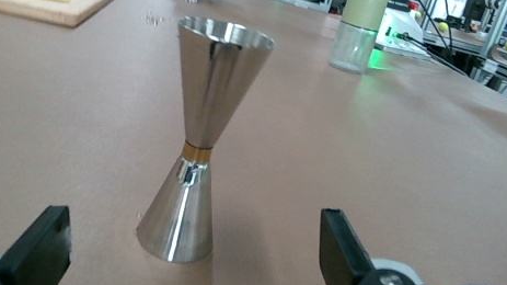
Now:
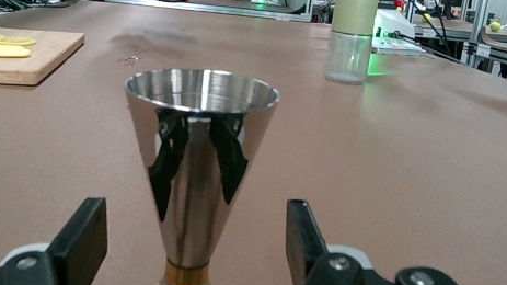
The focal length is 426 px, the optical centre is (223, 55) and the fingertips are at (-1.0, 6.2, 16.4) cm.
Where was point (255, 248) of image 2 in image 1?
[244, 170]
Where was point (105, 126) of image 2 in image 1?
[133, 69]
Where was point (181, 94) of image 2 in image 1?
[211, 34]
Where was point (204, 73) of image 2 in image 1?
[228, 25]
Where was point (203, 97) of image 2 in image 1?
[226, 36]
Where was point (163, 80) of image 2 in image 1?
[201, 24]
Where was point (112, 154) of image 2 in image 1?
[137, 89]
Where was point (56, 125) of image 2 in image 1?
[92, 61]
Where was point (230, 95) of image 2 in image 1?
[244, 40]
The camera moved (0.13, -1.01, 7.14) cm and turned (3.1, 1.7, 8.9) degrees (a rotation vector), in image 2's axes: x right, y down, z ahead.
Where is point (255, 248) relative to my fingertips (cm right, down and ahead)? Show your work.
Match in image 1: (244, 170)
Lens distortion: small
Without the rotation = (244, 170) rotated by (-3.1, -1.7, -8.9) degrees = (251, 191)
Parallax in y = 191 - 248 = -57 px
Pixels from centre = 191 - 55 = 136 px
Depth = (focal length * move down - pixels from centre * move ahead) / parallax = (426 * (-1.01) - 136 * 7.14) / (-57) = (-430.26 - 971.04) / (-57) = -1401.3 / (-57) = 24.6 cm
Right of the camera = (x - centre x) * depth / focal length = (255 - 223) * 24.6 / 426 = 1.8 cm
Down from the camera = (y - centre y) * depth / focal length = (248 - 55) * 24.6 / 426 = 11.1 cm
Offset = (right, down, depth) - fingertips = (1.8, 11.1, 24.6) - (-1.0, 6.2, 16.4) = (2.8, 4.9, 8.2) cm
Is that point where the fingertips would close? no
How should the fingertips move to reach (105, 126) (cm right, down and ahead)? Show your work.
Match in image 1: (133, 69)
Lens distortion: small
Without the rotation = (133, 69) rotated by (-3.1, -1.7, -8.9) degrees = (124, 107)
Parallax in x = 124 - 105 = 19 px
Pixels from centre = 124 - 223 = -99 px
Depth = (focal length * move right - pixels from centre * move ahead) / parallax = (426 * 0.13 - (-99) * 7.14) / 19 = (55.38 - (-706.86)) / 19 = 762.24 / 19 = 40.1 cm
Right of the camera = (x - centre x) * depth / focal length = (105 - 223) * 40.1 / 426 = -11.1 cm
Down from the camera = (y - centre y) * depth / focal length = (126 - 55) * 40.1 / 426 = 6.7 cm
Offset = (right, down, depth) - fingertips = (-11.1, 6.7, 40.1) - (-1.0, 6.2, 16.4) = (-10.1, 0.5, 23.7) cm
Is that point where the fingertips would close? no
